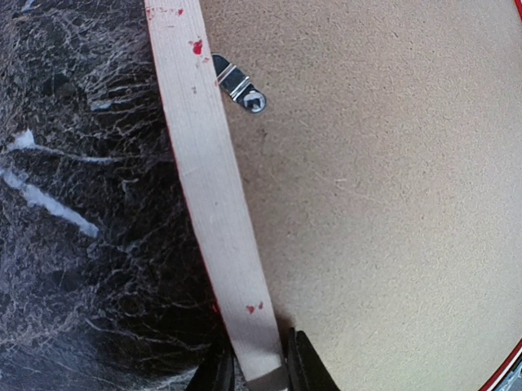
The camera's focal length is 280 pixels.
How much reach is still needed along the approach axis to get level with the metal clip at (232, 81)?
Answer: ~30mm
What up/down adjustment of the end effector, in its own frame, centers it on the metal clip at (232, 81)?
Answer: up: 86mm
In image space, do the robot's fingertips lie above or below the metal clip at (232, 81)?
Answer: below
